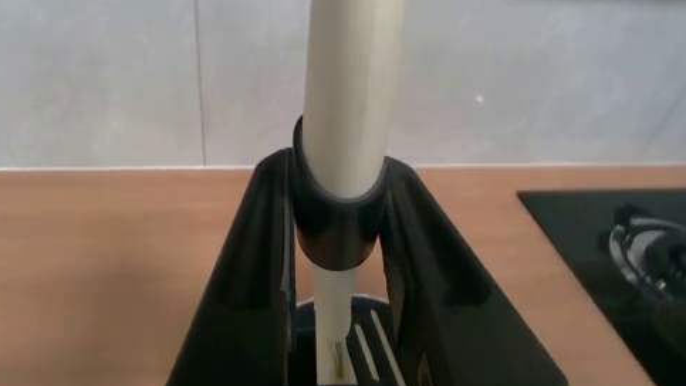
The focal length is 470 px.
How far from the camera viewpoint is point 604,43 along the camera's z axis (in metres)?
0.747

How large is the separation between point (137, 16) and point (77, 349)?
1.351ft

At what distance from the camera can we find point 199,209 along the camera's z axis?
640 mm

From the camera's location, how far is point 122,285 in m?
0.517

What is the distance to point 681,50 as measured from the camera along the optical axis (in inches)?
31.09

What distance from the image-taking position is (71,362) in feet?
1.427

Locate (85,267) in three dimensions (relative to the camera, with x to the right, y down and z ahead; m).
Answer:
(-0.311, 0.090, 0.525)

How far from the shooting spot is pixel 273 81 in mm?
673

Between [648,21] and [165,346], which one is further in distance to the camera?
[648,21]

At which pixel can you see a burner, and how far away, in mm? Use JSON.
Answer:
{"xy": [681, 249], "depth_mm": 748}

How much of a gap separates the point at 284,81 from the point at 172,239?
0.919 feet

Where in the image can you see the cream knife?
(348,57)

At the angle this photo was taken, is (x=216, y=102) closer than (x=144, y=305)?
No

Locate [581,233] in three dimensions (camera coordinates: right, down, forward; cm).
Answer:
(37.5, 6.4, 75.6)

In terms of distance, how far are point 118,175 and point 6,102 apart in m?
0.185

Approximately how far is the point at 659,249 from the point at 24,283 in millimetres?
880

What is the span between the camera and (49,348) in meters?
0.441

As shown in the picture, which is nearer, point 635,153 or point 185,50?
point 185,50

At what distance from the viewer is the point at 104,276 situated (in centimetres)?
52.2
